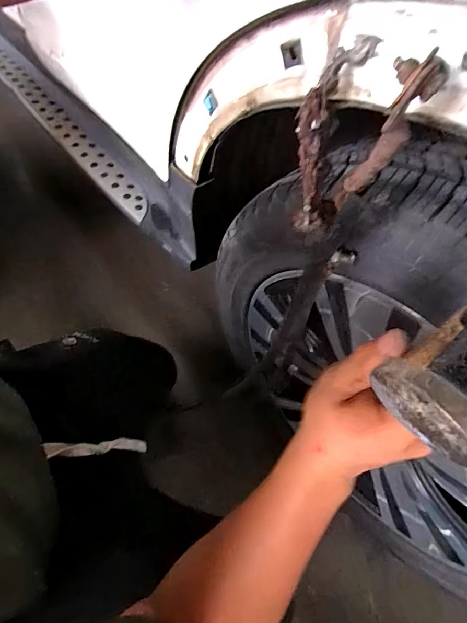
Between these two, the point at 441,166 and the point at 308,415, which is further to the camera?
the point at 441,166

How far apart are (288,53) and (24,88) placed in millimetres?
1226

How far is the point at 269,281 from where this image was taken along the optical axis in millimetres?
553

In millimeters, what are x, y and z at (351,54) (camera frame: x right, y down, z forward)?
(79, -173, 253)

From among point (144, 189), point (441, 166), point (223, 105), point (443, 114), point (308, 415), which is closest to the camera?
point (443, 114)

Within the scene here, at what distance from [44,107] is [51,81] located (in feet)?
0.27

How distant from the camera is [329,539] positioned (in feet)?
2.49

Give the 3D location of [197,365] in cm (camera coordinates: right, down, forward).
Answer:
(-10.2, 15.1, 106.3)

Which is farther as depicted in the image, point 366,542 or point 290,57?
point 366,542

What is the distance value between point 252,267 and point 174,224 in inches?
15.10

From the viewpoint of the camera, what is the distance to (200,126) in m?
0.50

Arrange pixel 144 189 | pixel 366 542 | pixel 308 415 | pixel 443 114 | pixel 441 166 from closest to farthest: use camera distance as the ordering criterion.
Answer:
pixel 443 114, pixel 308 415, pixel 441 166, pixel 366 542, pixel 144 189

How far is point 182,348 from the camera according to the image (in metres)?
1.08

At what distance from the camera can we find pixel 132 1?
66.3cm

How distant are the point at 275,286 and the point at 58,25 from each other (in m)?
0.69

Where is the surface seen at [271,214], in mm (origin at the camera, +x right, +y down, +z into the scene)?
(47, -120, 464)

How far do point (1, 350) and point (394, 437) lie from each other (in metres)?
0.58

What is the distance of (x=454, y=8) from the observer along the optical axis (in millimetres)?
199

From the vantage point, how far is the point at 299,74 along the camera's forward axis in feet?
1.02

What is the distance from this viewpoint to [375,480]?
64.1cm

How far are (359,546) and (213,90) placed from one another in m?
0.81

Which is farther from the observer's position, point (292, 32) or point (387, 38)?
point (292, 32)

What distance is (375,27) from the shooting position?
237 millimetres
